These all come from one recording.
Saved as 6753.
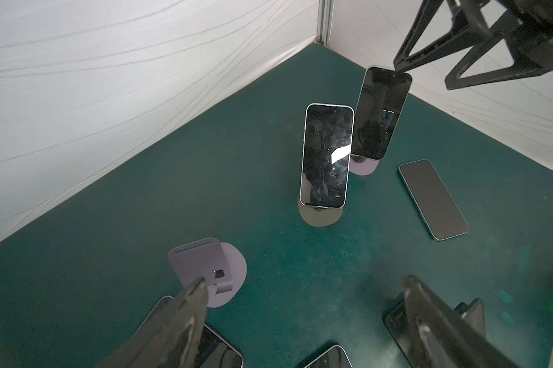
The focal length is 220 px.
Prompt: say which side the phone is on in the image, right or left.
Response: Right.

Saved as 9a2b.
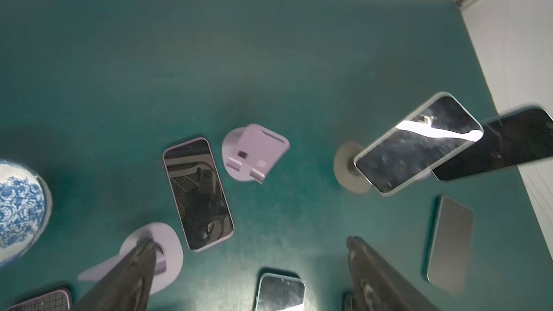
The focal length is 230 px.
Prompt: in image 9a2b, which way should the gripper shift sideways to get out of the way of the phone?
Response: Right.

